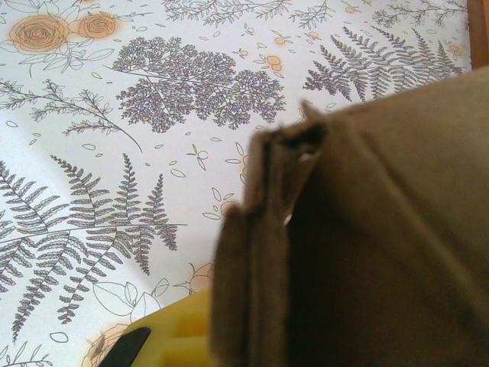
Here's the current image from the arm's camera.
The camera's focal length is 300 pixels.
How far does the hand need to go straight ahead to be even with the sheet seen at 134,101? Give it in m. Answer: 0.14 metres or so.
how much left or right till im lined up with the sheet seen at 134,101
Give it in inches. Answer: Looks like 3 inches left.
